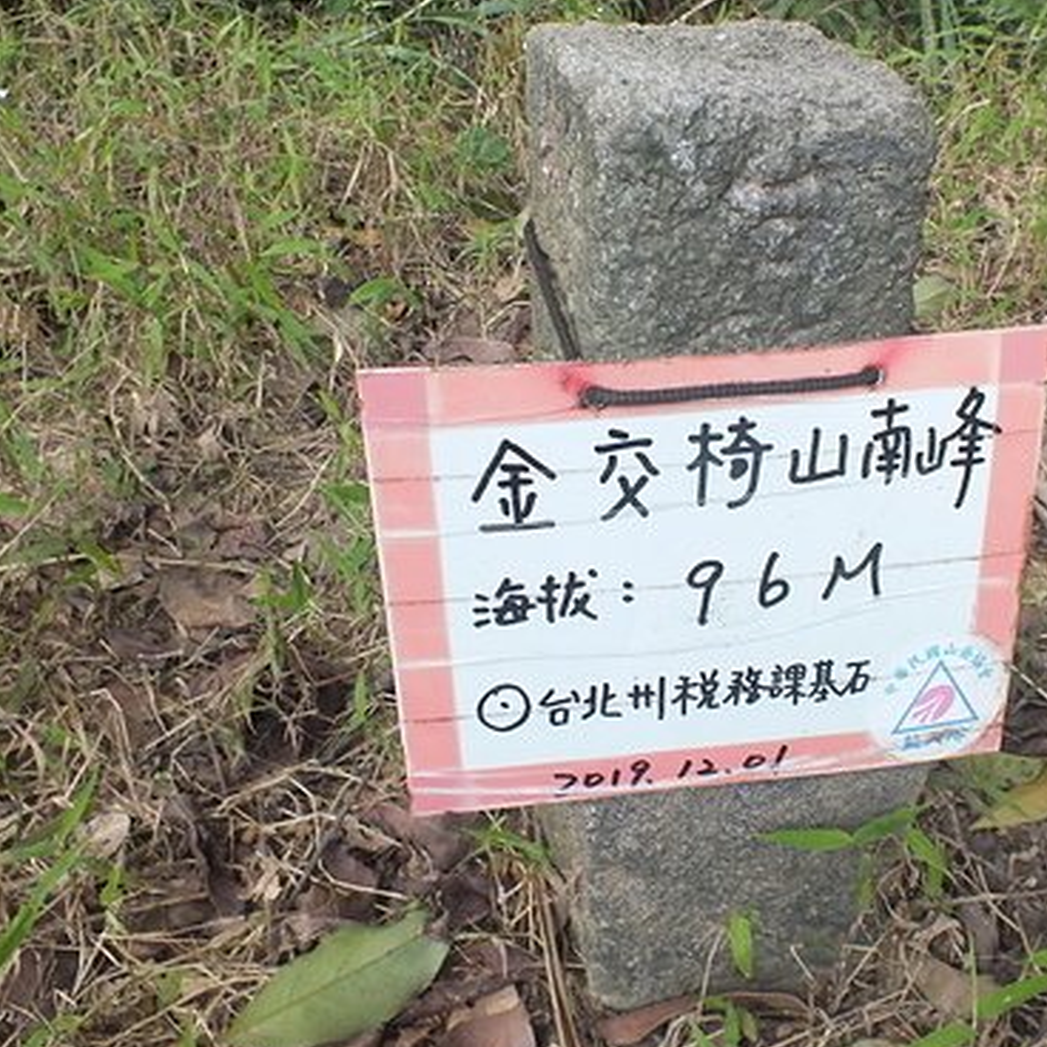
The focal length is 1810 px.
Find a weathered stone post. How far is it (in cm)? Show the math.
Position in the image: (715, 263)
Edge pixels: (715, 980), (724, 32)
Span in the image = sqrt((724 - 715)^2 + (980 - 32)^2) = 948 px
Real span: about 34.4 cm
Distance = focal length * real span / span in the image = 1810 * 34.4 / 948 = 65.7 cm
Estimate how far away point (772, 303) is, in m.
0.662
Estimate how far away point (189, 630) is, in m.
0.989
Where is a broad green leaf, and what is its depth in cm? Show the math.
Position in the image: (339, 988)
Edge pixels: (229, 1042), (439, 940)
Span in the image = sqrt((439 - 229)^2 + (1042 - 940)^2) = 233 px
Real span: about 10.5 cm
Distance = focal length * real span / span in the image = 1810 * 10.5 / 233 = 81.6 cm
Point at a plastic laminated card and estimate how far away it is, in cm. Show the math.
Position in the image: (701, 561)
Edge pixels: (388, 613), (1031, 510)
Span in the image = sqrt((1031 - 388)^2 + (613 - 510)^2) = 651 px
Real span: about 25.3 cm
Distance = focal length * real span / span in the image = 1810 * 25.3 / 651 = 70.3 cm
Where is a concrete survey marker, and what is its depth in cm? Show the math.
Position in the image: (735, 271)
Edge pixels: (735, 24), (735, 980)
Span in the image = 980 - 24 = 956 px
Real span: about 36.0 cm
Distance = focal length * real span / span in the image = 1810 * 36.0 / 956 = 68.2 cm
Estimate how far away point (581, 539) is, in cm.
68.9
